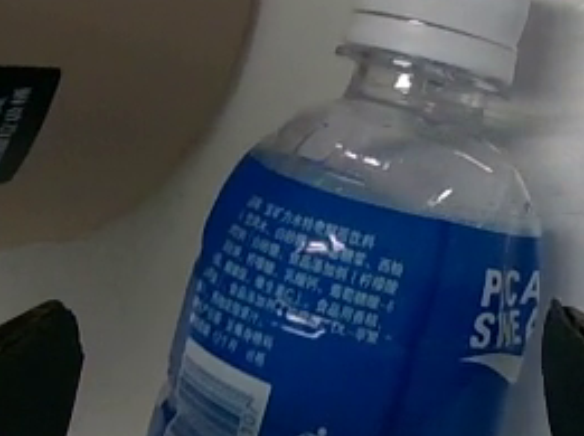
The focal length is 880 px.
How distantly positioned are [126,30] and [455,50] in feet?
0.218

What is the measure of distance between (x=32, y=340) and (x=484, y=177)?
0.250ft

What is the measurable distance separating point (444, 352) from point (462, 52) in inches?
1.93

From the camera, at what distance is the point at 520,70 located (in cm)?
17.6

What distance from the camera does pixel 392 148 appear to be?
0.474 feet

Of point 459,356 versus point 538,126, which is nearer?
point 459,356

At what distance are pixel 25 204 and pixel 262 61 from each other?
0.064 meters

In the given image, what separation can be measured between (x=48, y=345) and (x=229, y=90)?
96 millimetres

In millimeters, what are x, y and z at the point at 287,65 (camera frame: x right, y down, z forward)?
(-1, -36, 207)

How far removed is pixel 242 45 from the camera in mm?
213

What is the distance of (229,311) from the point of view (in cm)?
14.3

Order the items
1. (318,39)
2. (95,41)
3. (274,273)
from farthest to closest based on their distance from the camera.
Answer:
(318,39) > (95,41) > (274,273)

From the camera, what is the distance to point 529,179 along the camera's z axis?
0.580ft

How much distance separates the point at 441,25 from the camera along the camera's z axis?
0.143 metres

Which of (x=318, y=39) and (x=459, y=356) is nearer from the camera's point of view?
(x=459, y=356)

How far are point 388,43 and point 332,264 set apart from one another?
0.128 ft

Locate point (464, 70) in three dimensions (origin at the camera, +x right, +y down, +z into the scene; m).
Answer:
(0.029, -0.025, 0.145)

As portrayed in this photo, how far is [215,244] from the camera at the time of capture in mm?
149

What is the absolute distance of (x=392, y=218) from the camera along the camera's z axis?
134mm

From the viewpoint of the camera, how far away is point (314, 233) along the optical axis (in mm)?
136

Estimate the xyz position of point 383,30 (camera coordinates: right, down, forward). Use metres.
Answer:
(0.016, -0.031, 0.146)

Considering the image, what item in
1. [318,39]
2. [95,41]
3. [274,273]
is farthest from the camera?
[318,39]
